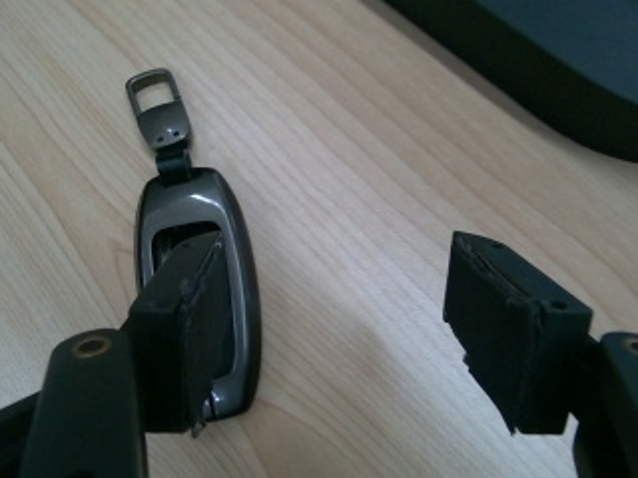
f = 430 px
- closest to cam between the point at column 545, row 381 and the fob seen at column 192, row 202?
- The point at column 545, row 381 is nearer.
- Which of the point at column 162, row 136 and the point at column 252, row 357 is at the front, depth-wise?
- Pretty sure it's the point at column 252, row 357.
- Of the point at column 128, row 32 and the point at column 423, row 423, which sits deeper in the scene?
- The point at column 128, row 32 is the more distant one.
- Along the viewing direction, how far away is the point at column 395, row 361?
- Estimated at 15.6 cm.
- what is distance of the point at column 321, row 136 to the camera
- Its depth is about 18.4 cm.
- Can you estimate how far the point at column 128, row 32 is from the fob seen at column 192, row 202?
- I get 10.7 cm.
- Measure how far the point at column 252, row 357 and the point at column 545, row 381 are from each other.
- 9.5 cm
